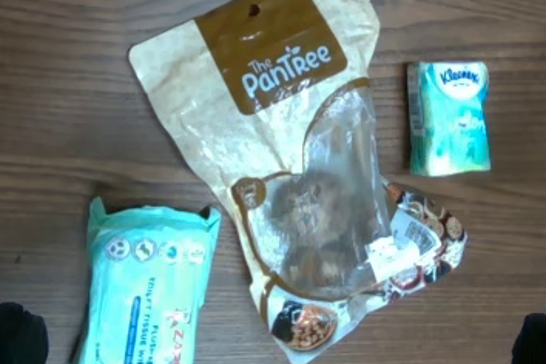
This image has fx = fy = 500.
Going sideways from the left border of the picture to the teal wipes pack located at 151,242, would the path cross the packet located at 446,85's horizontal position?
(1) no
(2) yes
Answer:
(1)
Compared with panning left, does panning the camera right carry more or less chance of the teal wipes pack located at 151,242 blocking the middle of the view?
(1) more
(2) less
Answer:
(2)
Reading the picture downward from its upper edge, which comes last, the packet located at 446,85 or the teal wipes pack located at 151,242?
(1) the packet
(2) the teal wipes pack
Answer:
(2)
